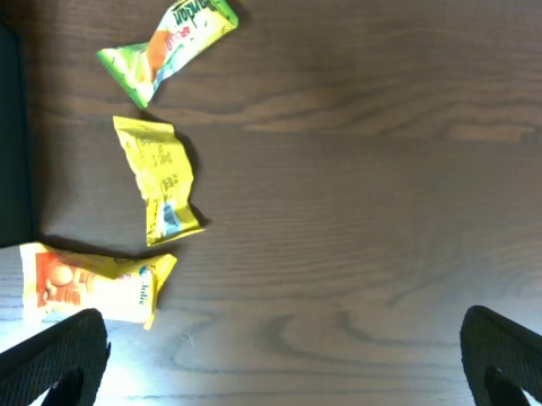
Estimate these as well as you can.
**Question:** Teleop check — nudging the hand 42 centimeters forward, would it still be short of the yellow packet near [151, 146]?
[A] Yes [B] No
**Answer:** [B] No

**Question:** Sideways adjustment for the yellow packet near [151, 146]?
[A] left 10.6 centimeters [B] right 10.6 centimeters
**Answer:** [A] left 10.6 centimeters

